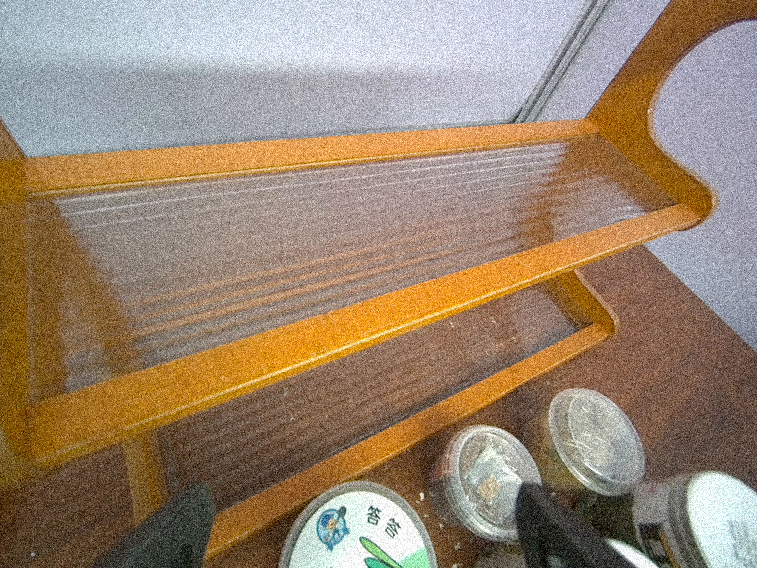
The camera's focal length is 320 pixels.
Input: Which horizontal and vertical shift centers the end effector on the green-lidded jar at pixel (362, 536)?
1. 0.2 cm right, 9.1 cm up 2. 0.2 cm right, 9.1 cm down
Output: 2
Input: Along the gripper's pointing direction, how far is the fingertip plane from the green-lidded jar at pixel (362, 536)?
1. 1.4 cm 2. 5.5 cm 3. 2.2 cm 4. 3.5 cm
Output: 4
